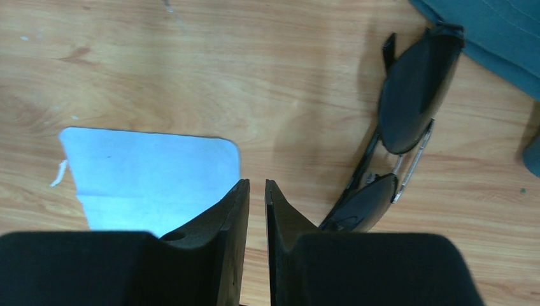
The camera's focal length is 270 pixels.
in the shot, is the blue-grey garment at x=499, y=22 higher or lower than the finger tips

higher

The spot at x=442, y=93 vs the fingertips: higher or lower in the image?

higher

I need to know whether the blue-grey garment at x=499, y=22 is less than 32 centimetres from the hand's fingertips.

yes

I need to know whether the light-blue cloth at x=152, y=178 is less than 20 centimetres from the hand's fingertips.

yes

